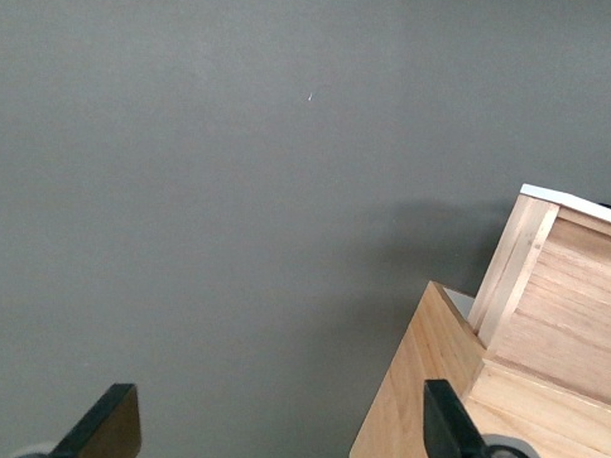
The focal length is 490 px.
Could you estimate how far the spot at (20, 345) is from the camera? Answer: 619 mm, roughly.
What distance is the spot at (424, 261) from the camera at? Answer: It's 573 mm away.
The spot at (393, 265) is how far from the camera? Answer: Roughly 576 mm.
From where this photo was taken, how far away is the spot at (17, 285)? Answer: Depth: 602 mm.
Now determine: the spot at (202, 32) or the spot at (311, 447), which is farther from the camera? Answer: The spot at (311, 447) is deeper.
The spot at (34, 434) is how far from the camera? Answer: It's 646 mm away.
